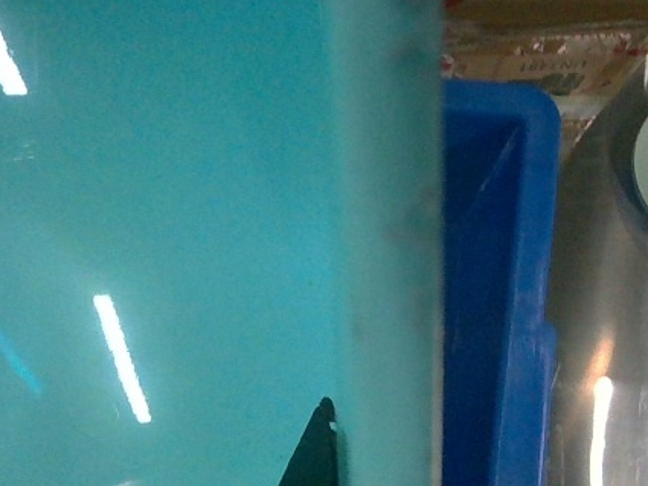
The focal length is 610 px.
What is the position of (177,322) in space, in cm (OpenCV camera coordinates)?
(-3.6, 1.9, 14.5)

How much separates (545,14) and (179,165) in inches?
14.62

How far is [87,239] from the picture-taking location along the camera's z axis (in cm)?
14.8

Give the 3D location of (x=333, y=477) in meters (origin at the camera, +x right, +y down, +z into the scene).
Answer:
(0.001, 0.030, 0.076)

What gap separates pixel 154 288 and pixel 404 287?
102 millimetres

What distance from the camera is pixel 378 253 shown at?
0.056 m

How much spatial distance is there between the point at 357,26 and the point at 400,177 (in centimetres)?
1.3

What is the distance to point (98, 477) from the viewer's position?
15.2cm

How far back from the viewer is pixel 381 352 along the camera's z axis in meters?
0.059

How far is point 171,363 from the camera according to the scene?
5.79 inches

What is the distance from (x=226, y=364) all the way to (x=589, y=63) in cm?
44.2

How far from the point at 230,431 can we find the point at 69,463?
0.144ft

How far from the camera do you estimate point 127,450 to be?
150 mm

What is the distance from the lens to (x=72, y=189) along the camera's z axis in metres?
0.150

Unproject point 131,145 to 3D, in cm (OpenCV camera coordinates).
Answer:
(-4.7, -2.4, 14.8)

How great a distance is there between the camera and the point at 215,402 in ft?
0.489

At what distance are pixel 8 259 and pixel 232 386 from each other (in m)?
0.067

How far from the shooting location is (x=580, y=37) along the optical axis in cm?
45.3
